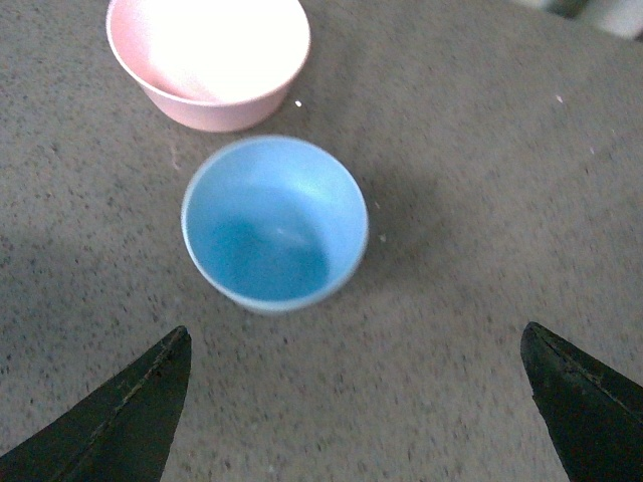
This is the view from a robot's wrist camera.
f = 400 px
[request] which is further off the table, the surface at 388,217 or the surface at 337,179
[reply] surface at 337,179
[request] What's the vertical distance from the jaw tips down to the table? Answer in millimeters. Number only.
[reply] 131
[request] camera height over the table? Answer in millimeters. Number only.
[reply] 230
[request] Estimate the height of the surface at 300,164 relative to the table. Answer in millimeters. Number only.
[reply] 73
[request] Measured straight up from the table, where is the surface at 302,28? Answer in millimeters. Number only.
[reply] 44
